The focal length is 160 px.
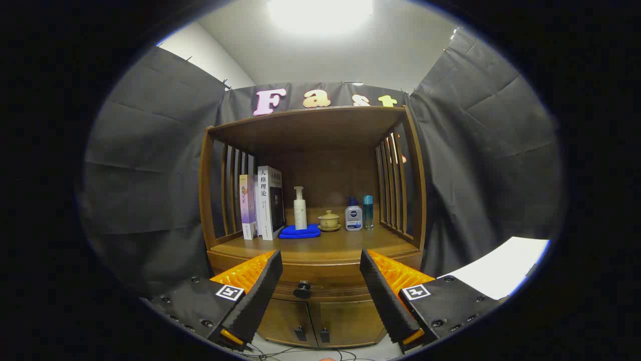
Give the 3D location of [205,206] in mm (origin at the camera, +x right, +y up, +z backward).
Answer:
(-322, -60, -356)

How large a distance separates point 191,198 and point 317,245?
83.4cm

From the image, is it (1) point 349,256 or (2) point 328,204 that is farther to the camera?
(2) point 328,204

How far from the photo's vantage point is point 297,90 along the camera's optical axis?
1.395 m

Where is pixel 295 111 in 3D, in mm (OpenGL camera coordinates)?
(-72, 214, -361)

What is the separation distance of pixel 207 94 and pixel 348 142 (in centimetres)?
131.8

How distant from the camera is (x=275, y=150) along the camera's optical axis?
64.5cm

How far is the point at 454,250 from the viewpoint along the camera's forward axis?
0.720m

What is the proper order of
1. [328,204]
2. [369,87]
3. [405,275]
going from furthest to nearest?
[369,87] → [328,204] → [405,275]

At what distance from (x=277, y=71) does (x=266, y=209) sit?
2.895 m

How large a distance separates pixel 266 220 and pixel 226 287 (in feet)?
1.454

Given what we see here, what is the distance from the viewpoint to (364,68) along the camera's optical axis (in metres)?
1.859

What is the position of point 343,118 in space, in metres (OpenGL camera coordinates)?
(0.050, 0.209, -0.395)

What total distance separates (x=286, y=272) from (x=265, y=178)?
0.325m

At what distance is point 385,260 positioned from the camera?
0.117 m

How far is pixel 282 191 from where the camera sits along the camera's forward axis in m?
0.646

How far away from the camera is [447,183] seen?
2.908 ft

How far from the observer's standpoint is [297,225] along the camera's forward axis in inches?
22.32

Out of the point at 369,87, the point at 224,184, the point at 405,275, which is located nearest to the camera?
the point at 405,275

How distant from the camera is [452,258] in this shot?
0.722m

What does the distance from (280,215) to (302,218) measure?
8.8 centimetres

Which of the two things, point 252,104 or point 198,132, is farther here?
point 252,104

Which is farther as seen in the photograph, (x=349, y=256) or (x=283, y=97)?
(x=283, y=97)
